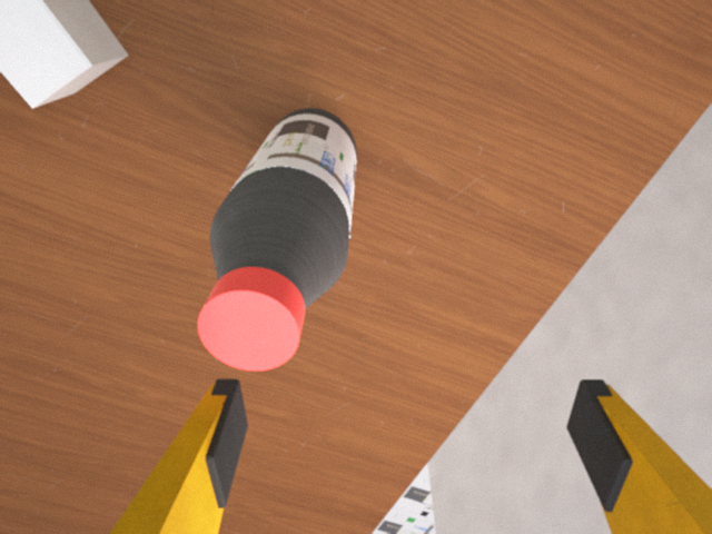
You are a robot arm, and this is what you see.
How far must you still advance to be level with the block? 5.8 inches
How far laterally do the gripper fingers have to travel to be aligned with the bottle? 1.6 inches left
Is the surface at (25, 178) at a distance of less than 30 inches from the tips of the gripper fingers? yes
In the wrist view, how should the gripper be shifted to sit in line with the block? 6.3 inches left; 3.0 inches up
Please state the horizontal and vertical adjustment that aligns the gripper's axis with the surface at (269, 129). 2.8 inches left; 1.1 inches up
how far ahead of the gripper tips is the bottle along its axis 1.7 inches
